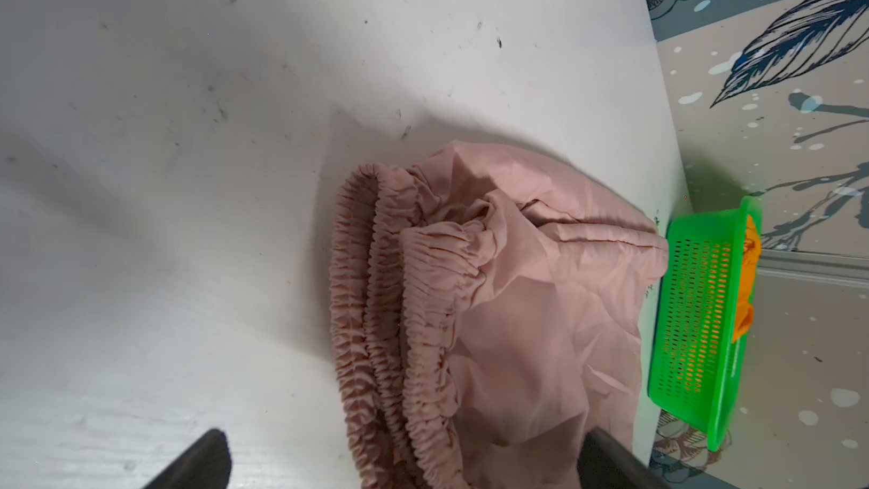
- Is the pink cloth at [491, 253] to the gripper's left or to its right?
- right
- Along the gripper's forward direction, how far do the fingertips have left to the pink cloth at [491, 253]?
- 84 millimeters in the pointing direction.
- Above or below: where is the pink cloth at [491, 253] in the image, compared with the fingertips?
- In the image, the pink cloth at [491, 253] is above the fingertips.
